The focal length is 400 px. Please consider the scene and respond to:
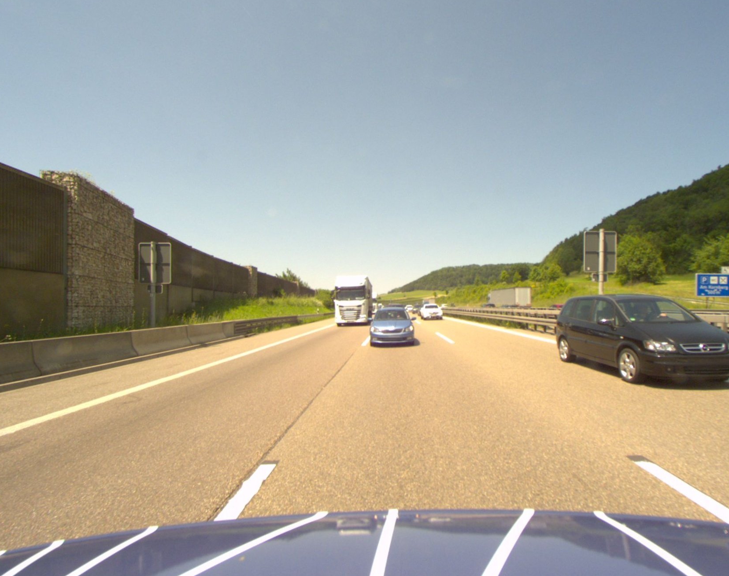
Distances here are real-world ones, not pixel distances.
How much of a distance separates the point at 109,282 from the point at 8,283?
4686mm

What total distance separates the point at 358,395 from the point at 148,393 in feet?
14.6

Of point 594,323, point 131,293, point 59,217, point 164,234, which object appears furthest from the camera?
point 164,234

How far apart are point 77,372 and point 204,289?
21155 mm

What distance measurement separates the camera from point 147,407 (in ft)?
23.4

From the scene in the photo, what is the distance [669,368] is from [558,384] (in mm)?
1906

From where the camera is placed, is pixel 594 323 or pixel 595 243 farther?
pixel 595 243

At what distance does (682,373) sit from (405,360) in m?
6.75

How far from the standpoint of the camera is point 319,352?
48.1ft

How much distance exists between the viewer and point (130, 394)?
8386mm

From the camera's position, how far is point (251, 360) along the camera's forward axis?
13.0 meters

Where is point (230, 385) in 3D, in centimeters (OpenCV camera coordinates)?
(-287, 215, 889)

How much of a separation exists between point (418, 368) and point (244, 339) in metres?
14.0

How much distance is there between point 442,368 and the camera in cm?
999

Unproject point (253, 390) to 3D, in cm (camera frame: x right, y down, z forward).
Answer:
(-224, 213, 830)

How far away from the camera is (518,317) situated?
25251 mm

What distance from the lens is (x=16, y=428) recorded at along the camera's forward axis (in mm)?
6259

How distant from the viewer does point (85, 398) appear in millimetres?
8238

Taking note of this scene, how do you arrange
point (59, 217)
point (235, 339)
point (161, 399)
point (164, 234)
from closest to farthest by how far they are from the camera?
1. point (161, 399)
2. point (59, 217)
3. point (235, 339)
4. point (164, 234)

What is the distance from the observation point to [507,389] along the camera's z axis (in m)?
7.29

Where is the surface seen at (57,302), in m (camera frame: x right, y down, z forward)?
(-9.43, 0.50, 13.22)

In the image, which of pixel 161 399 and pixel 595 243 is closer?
pixel 161 399

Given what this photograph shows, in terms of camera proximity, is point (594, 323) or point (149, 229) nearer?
point (594, 323)
